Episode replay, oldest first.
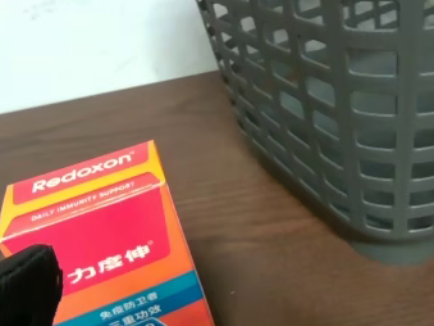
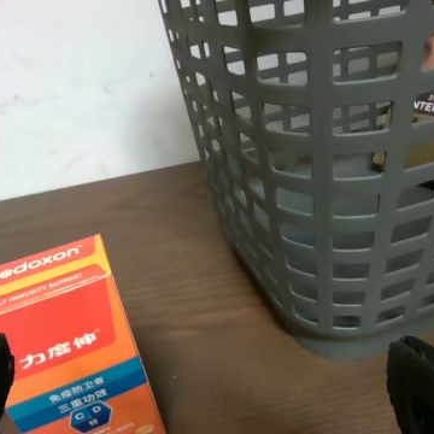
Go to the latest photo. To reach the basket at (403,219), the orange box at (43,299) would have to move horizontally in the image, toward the right.
